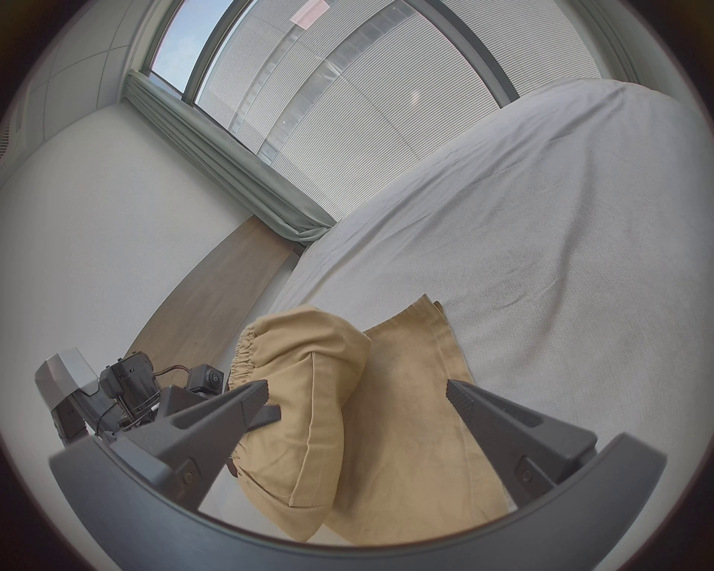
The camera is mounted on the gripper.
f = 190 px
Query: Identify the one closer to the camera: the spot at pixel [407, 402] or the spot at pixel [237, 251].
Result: the spot at pixel [407, 402]
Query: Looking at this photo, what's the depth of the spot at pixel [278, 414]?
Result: 0.118 m
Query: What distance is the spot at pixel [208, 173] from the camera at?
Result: 1.054 m
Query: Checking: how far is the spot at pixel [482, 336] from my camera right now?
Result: 0.171 m
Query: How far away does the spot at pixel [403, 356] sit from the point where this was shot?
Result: 0.231 m
